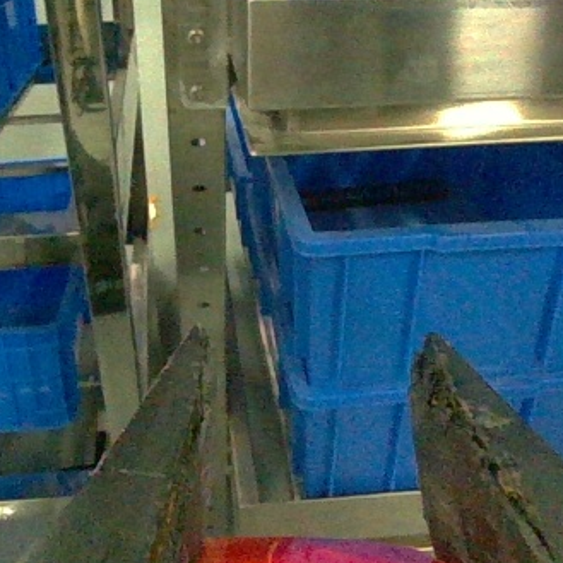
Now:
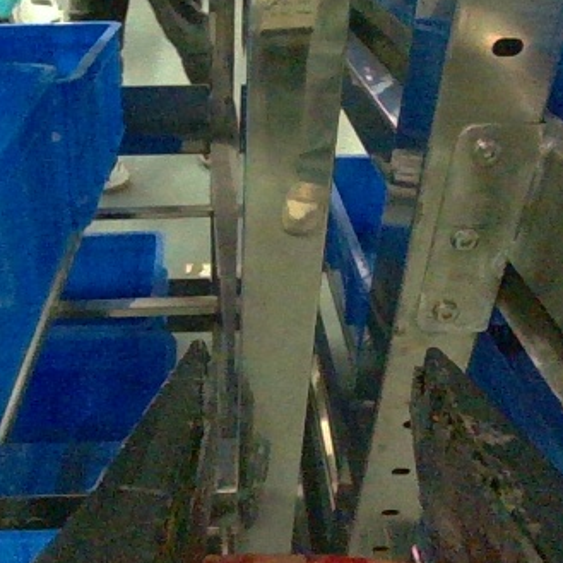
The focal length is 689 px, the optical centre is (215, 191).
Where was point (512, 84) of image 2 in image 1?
out of view
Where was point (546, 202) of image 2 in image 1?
[234, 11]
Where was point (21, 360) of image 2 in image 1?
out of view
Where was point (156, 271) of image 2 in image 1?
hidden
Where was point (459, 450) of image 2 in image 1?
on the gripper
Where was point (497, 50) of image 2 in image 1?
out of view
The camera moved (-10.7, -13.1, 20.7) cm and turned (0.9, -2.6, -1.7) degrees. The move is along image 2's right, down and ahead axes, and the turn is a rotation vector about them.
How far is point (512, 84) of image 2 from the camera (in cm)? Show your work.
Match in image 1: out of view, so can't triangulate
Estimated depth ≈ 29.0 cm
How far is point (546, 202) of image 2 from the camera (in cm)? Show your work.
Match in image 1: (234, 11)
Lens distortion: small
With the camera's turn undone = (234, 11) rotated by (-0.9, 2.6, 1.7) degrees = (270, 23)
Shift in x = 270 − 546 = -276 px
Pixels from centre = 270 − 215 = 55 px
Depth = (focal length × move right − pixels from centre × move ahead) ÷ shift = (689 × (-10.7) − 55 × 20.7) ÷ (-276) = (-7372.3 − 1138.5) ÷ (-276) = -8510.8 ÷ (-276) = 30.8 cm
